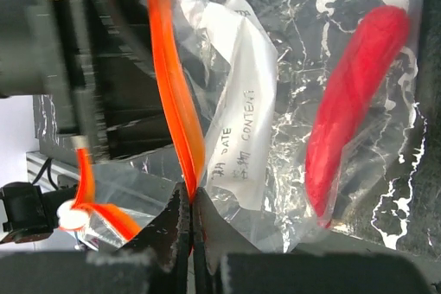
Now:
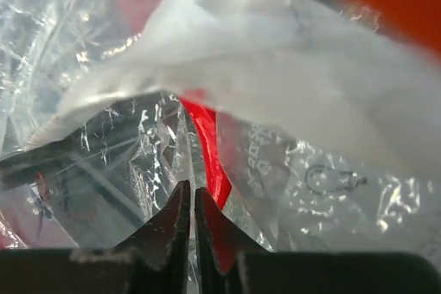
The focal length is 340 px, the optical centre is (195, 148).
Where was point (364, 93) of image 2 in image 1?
[293, 40]
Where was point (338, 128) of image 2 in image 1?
[286, 64]
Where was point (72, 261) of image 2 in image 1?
on the gripper
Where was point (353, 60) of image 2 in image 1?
[284, 27]
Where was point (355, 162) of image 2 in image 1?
[299, 79]
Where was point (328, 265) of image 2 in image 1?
on the gripper
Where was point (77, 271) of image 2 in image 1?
on the gripper
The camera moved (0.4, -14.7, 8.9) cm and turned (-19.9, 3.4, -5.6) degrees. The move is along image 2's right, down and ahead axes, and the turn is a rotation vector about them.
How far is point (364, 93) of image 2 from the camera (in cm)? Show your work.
In image 1: (293, 40)
Lens distortion: small
Corrected for the turn = (293, 40) rotated by (19.9, -3.4, 5.6) degrees = (306, -97)
Parallax in y = -97 - 93 = -190 px
Pixels from centre = -97 - 148 = -245 px
Depth = (focal length * move down - pixels from centre * move ahead) / parallax = (340 * (-14.7) - (-245) * 8.9) / (-190) = (-4998 - (-2180.5)) / (-190) = -2817.5 / (-190) = 14.8 cm
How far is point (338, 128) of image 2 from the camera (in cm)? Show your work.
In image 1: (286, 64)
Lens distortion: small
Corrected for the turn = (286, 64) rotated by (19.9, -3.4, 5.6) degrees = (292, -66)
Parallax in y = -66 - 128 = -194 px
Pixels from centre = -66 - 148 = -214 px
Depth = (focal length * move down - pixels from centre * move ahead) / parallax = (340 * (-14.7) - (-214) * 8.9) / (-194) = (-4998 - (-1904.6)) / (-194) = -3093.4 / (-194) = 15.9 cm
